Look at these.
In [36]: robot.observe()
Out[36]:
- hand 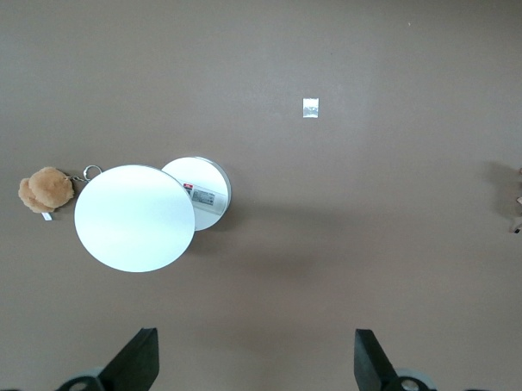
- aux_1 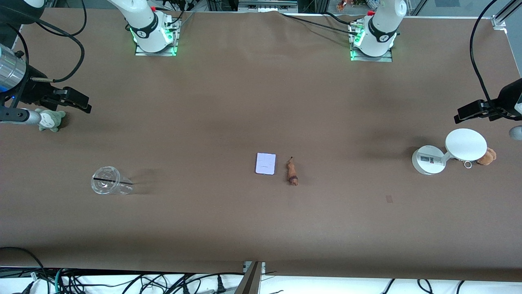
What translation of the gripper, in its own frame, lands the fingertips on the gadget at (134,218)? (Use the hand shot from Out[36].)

Left 13.8 cm / up 3.8 cm / forward 18.2 cm.

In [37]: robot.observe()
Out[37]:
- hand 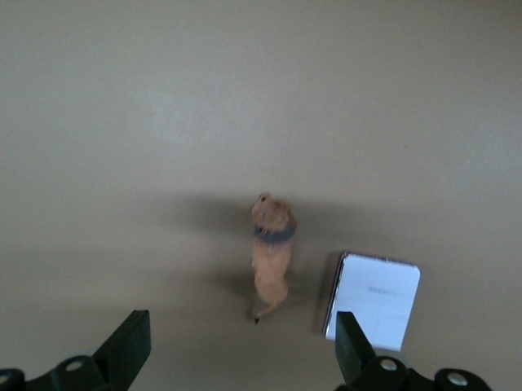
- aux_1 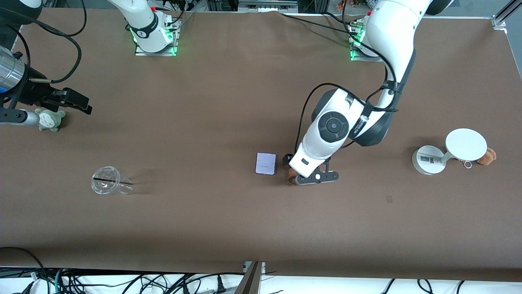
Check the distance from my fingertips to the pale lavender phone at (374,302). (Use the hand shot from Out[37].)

Approximately 18.2 cm.

